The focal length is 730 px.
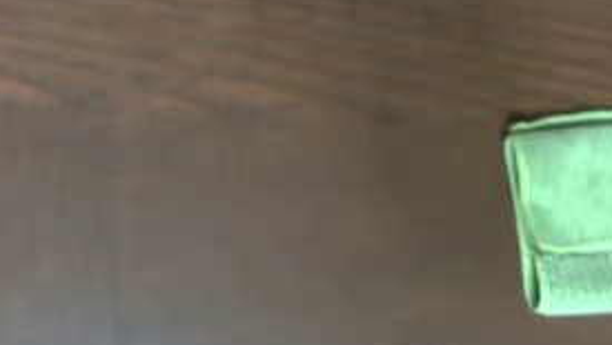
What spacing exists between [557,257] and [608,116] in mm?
94

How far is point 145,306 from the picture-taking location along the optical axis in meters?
0.380

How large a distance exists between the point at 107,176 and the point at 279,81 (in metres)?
0.102

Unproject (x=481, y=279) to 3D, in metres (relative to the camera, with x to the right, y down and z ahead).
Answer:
(0.098, 0.060, 0.396)

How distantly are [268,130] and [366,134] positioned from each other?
0.054 meters

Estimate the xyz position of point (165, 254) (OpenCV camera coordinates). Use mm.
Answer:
(-70, 41, 385)

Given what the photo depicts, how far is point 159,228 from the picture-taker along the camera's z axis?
15.23 inches

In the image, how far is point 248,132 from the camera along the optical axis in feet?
1.312

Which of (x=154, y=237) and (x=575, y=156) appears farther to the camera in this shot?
(x=575, y=156)

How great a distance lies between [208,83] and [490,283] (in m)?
0.191

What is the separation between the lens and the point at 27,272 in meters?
0.378

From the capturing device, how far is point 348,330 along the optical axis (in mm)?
386

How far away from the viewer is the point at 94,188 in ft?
1.273

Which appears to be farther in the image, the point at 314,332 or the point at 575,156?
the point at 575,156

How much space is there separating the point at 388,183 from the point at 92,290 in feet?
0.526

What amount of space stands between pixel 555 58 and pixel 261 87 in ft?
0.586

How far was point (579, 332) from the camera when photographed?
0.396 m

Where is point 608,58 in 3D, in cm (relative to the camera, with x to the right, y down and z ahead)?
(18.9, -7.1, 42.8)

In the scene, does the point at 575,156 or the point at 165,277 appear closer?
the point at 165,277

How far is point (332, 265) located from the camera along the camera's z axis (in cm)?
39.1

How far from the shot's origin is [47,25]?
15.76 inches
